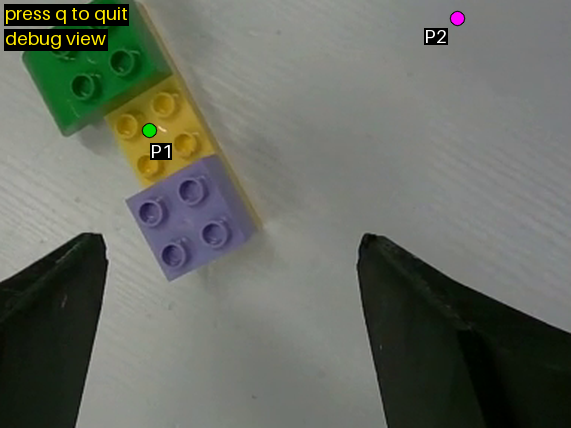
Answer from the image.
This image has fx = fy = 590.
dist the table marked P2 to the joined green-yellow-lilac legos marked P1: 11.4 cm
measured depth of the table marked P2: 20.0 cm
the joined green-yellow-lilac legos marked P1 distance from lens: 20.9 cm
